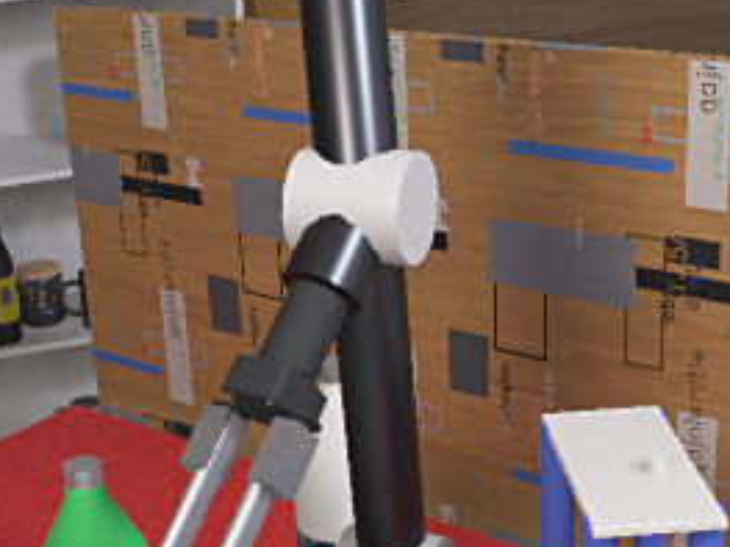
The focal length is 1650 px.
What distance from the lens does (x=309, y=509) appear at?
4.803ft

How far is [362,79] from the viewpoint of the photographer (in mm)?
1129

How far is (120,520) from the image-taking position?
128.3 centimetres

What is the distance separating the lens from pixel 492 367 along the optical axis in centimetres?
179.0

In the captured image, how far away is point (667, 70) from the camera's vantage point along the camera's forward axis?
1.565 metres

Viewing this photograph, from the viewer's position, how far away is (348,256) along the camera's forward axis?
110.4 centimetres
